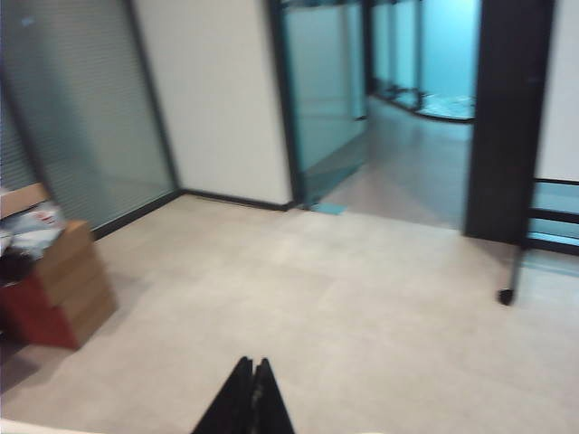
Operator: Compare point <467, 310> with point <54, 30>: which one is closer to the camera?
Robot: point <467, 310>
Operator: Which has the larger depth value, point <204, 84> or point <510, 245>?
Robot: point <204, 84>
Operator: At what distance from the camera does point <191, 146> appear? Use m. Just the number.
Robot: 2.85
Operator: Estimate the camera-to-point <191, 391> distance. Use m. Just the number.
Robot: 1.42
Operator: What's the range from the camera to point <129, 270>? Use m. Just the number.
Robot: 2.19
